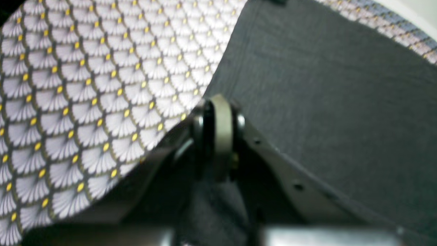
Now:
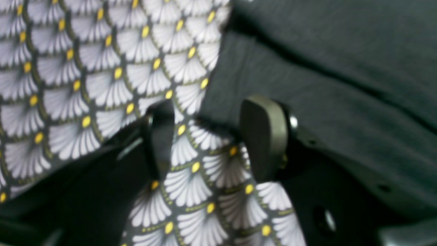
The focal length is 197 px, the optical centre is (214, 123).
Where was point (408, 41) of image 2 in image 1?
[318, 129]
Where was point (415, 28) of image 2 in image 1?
[324, 117]
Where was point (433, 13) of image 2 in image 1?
[340, 101]
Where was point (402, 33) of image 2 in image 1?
[314, 122]
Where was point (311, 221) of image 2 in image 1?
on the gripper
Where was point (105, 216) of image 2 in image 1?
on the gripper
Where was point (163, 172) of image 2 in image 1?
on the gripper
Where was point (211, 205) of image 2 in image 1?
out of view
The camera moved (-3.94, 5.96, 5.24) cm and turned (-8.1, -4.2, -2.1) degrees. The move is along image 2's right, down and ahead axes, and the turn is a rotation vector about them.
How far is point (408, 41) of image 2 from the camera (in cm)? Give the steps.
Same point in image 1: (318, 129)
Lens distortion: too large to triangulate
Estimated depth: about 19.3 cm
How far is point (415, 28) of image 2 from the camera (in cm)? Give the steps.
Same point in image 1: (324, 117)
Lens distortion: too large to triangulate
Estimated depth: about 19.9 cm
